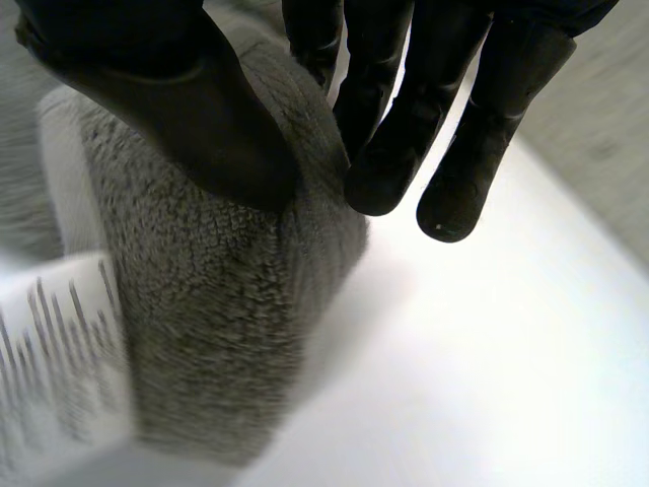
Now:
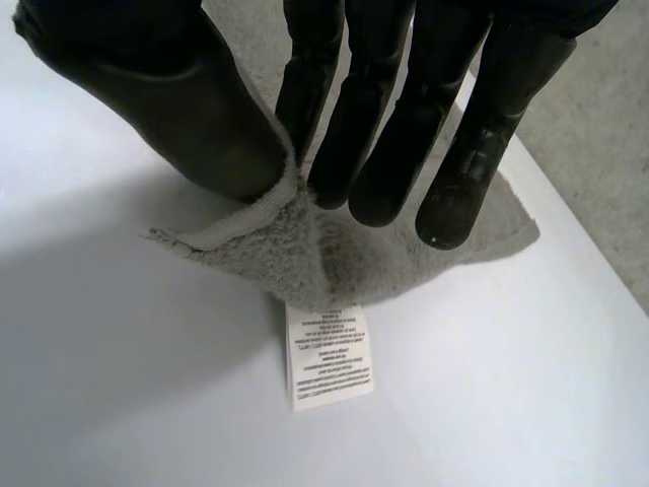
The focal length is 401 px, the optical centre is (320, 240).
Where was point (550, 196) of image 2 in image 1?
[636, 278]
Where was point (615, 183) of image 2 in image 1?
out of view
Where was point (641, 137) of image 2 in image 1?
out of view
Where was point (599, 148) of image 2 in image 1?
out of view
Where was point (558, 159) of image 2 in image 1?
[639, 239]
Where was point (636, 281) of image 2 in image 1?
out of view
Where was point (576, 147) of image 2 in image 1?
out of view
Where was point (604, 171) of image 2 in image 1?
out of view
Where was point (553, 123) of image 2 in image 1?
[629, 203]
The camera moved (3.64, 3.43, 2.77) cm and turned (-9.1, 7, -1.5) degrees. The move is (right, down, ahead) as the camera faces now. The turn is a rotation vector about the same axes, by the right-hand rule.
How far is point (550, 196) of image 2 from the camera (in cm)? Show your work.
Same point in image 1: (636, 278)
Lens distortion: small
Corrected for the turn = (636, 278) rotated by (9.1, -7, 1.5) degrees = (562, 221)
Shift in y = 221 − 196 = 25 px
Pixels from centre = 221 − 240 = -19 px
Depth = (focal length × move down − pixels from centre × move ahead) / shift = (401 × 3.43 − (-19) × 2.77) / 25 = (1375.43 − (-52.63)) / 25 = 1428.06 / 25 = 57.1 cm
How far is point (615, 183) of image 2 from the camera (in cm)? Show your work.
Same point in image 1: out of view, so can't triangulate
Estimated depth ≈ 55.4 cm
